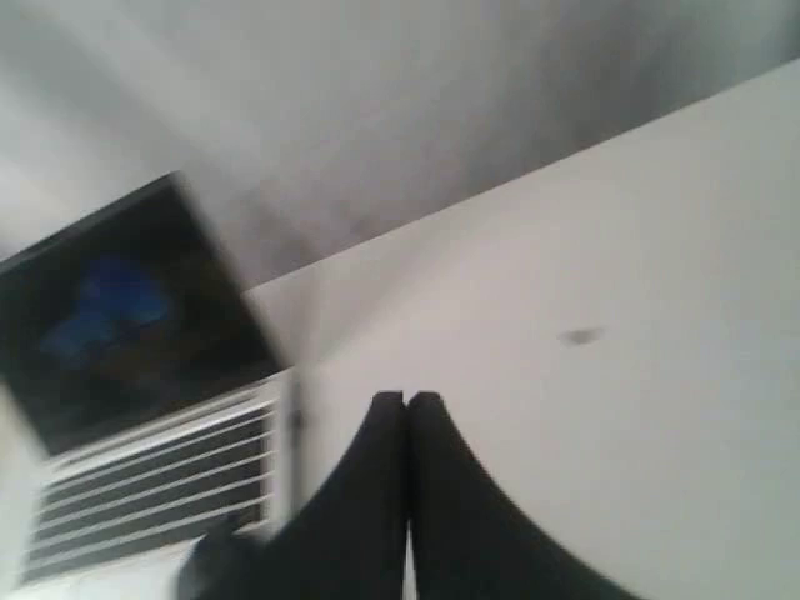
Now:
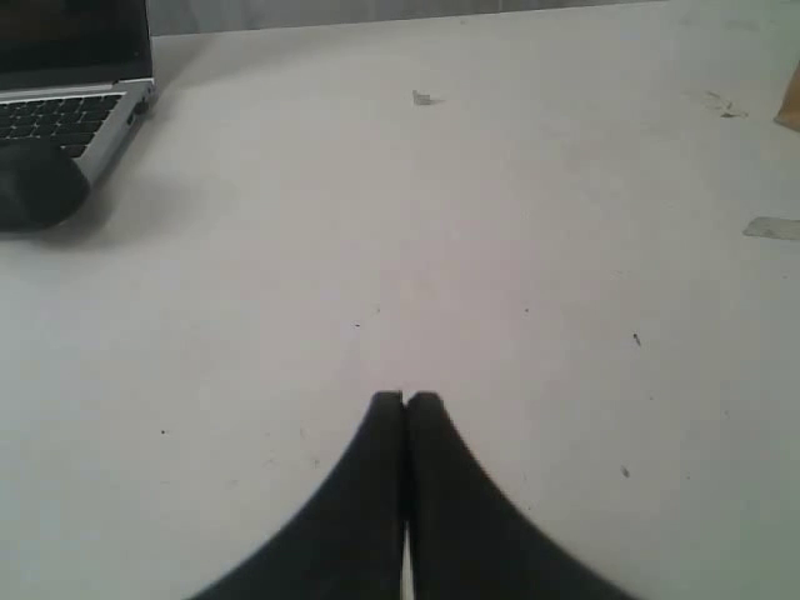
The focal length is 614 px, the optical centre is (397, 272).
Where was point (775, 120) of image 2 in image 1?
out of view
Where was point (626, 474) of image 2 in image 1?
out of view
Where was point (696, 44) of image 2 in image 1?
out of view
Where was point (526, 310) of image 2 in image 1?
out of view
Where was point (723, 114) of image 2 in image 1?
out of view
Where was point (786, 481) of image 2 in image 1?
out of view
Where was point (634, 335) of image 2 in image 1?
out of view
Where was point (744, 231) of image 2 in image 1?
out of view
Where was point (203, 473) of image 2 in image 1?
out of view
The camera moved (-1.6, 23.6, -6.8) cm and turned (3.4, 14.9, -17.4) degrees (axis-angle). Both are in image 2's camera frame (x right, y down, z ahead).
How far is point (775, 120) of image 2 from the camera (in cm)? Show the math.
Same point in image 1: out of view, so can't triangulate
Depth ~ 45.3 cm
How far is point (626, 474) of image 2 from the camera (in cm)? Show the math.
Same point in image 1: out of view, so can't triangulate
Depth ~ 25.6 cm
